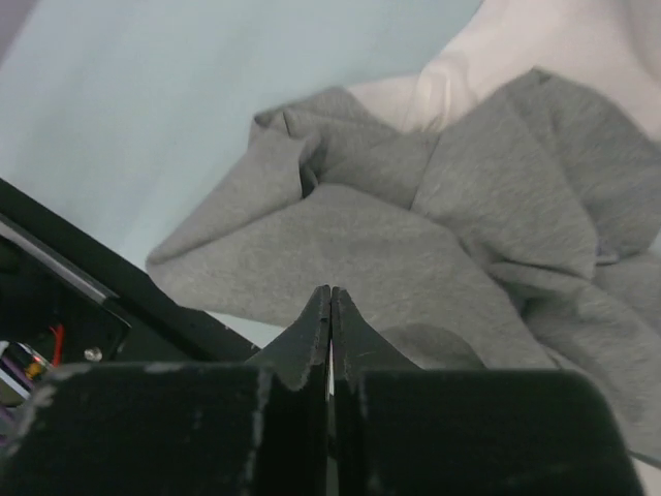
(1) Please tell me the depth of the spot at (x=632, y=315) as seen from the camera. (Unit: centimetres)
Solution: 23.9 centimetres.
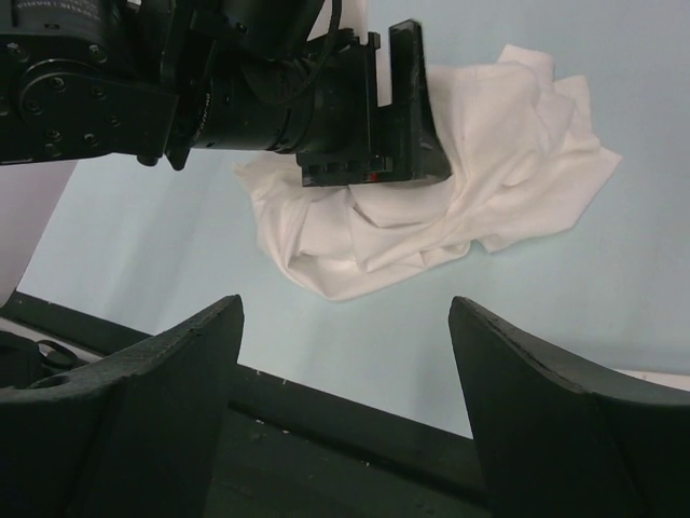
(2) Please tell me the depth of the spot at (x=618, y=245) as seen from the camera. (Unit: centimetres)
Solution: 31.9 centimetres.
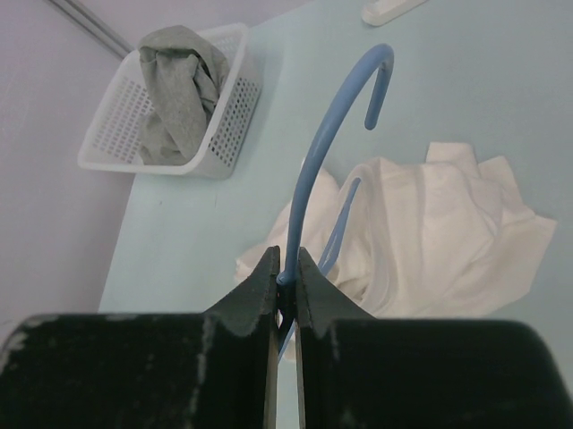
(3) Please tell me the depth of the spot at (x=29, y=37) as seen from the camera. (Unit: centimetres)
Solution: 62.5 centimetres.
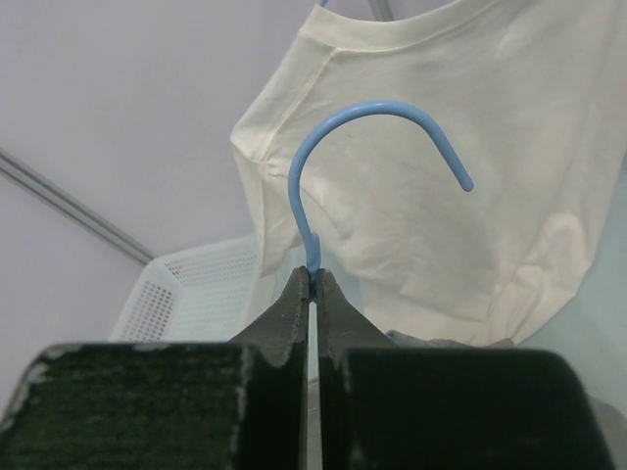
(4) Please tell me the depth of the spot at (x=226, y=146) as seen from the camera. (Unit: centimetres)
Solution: 72.1 centimetres.
